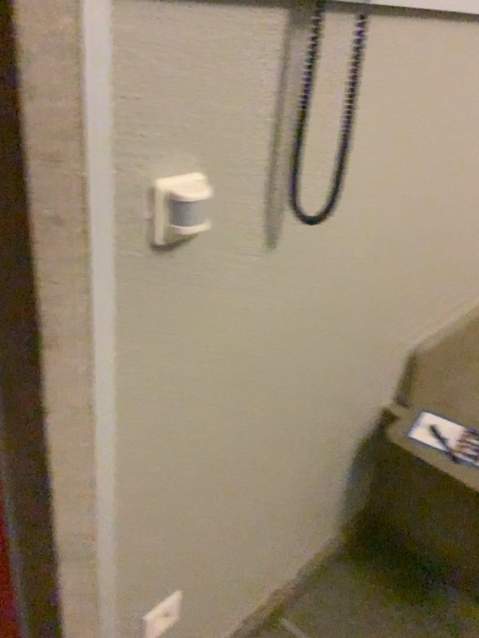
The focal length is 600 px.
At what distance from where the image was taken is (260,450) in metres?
1.19

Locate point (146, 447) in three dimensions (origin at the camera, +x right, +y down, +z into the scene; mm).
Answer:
(-140, 194, 913)

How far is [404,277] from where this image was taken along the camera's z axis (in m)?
1.39

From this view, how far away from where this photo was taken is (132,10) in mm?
612

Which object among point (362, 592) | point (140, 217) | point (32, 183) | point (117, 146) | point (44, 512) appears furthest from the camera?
point (362, 592)

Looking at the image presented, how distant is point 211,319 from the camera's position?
911 millimetres

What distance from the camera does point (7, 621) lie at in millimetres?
901

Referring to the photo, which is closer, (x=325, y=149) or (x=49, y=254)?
(x=49, y=254)

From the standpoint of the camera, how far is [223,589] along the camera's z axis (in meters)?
1.33

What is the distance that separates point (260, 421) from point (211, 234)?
447 mm

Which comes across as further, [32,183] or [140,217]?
[140,217]

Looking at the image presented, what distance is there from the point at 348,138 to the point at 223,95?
31 centimetres

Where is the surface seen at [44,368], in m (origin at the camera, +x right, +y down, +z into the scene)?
(-0.22, 0.06, 0.69)

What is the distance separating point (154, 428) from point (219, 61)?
52 cm

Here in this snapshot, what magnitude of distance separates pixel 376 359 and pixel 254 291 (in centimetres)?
59

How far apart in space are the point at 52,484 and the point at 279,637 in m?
0.99

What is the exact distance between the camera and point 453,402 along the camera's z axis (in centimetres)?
165

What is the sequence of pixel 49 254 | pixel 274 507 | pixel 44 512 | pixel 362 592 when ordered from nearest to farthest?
pixel 49 254 < pixel 44 512 < pixel 274 507 < pixel 362 592

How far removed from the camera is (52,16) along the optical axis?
1.73 ft

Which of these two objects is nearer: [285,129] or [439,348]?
[285,129]

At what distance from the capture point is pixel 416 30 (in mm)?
1020

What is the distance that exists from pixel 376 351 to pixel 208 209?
783 mm

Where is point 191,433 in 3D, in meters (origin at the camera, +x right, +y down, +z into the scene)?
(-0.08, 0.19, 0.99)
